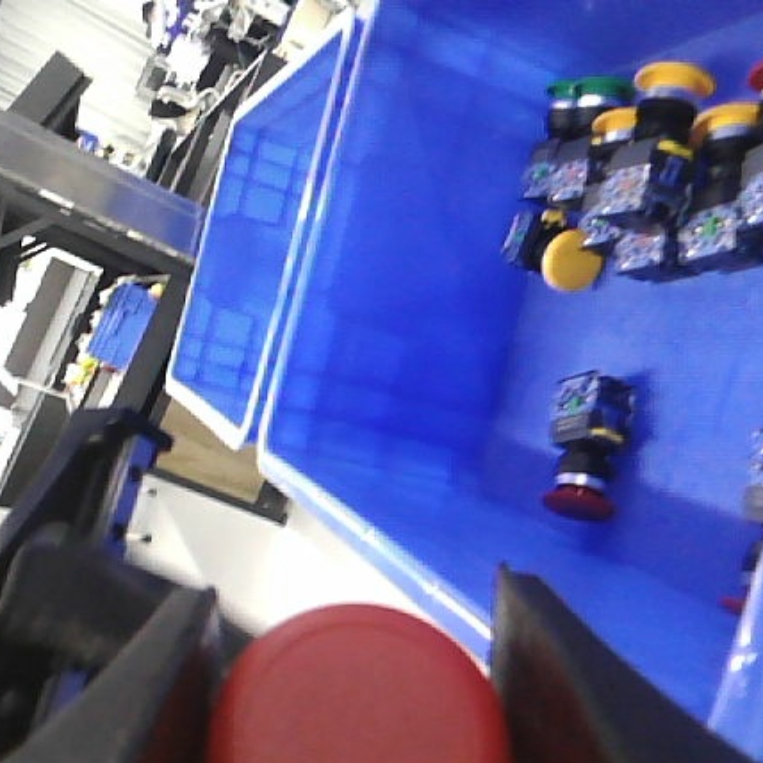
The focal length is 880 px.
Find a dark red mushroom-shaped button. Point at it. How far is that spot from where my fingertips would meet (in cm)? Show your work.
Where the fingertips would meet: pixel (362, 648), depth ~ 11.7 cm
Dark red mushroom-shaped button: pixel (359, 738), depth ~ 10.3 cm
Ahead = object depth - fingertip depth = 10.3 - 11.7 = -1.4 cm
Right of the fingertips ~ -0.1 cm
Down from the fingertips ~ 0.7 cm
Straight-line distance = sqrt(ahead**2 + right**2 + down**2) = sqrt((-1.4)**2 + (-0.1)**2 + 0.7**2) = 1.6 cm
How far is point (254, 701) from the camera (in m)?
0.105
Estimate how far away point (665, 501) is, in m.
0.445
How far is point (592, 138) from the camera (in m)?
0.530
